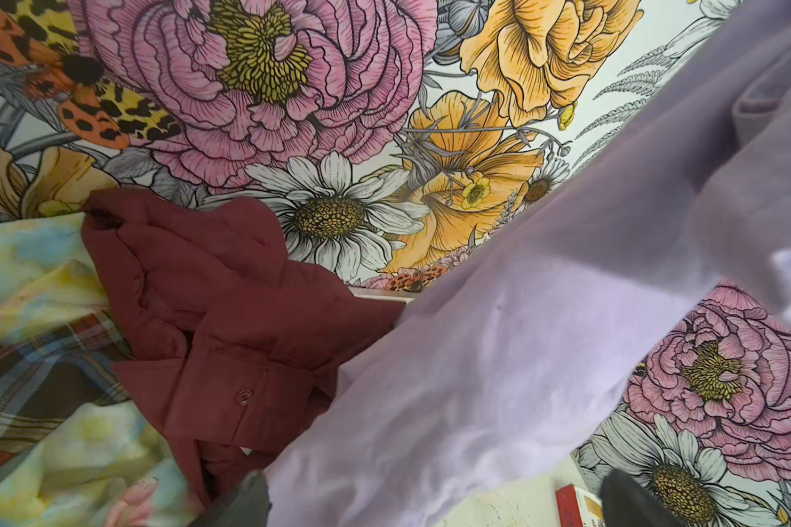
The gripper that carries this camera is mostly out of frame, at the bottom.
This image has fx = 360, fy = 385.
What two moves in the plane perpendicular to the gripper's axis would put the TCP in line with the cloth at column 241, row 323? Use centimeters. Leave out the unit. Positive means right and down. (-16.5, 7.7)
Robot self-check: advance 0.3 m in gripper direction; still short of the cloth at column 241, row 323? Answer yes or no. no
